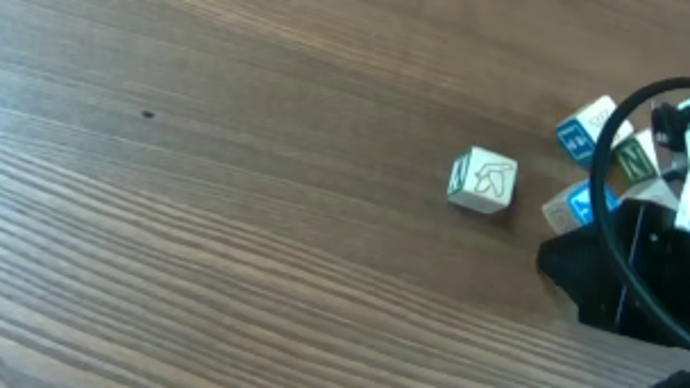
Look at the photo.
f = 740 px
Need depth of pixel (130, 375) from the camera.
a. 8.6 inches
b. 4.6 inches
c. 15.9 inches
c
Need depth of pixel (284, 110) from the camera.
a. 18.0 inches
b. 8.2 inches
a
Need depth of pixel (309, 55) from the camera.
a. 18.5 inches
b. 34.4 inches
a
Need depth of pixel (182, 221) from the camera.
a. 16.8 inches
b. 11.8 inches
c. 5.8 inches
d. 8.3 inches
a
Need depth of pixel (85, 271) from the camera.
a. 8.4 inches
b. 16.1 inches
b
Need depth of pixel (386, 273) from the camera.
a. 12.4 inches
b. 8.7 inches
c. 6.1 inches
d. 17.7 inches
d
